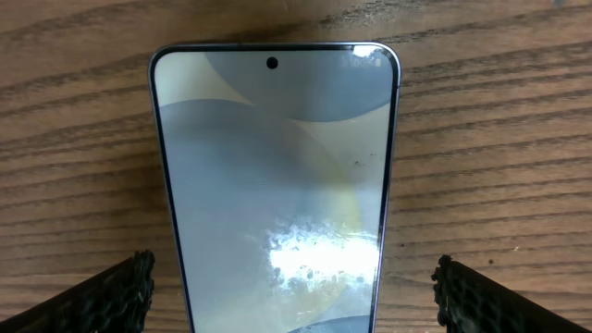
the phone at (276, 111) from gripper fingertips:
2.0 inches
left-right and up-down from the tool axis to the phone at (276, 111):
left: 0.2 inches, up: 1.8 inches
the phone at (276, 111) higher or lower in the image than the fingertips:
higher
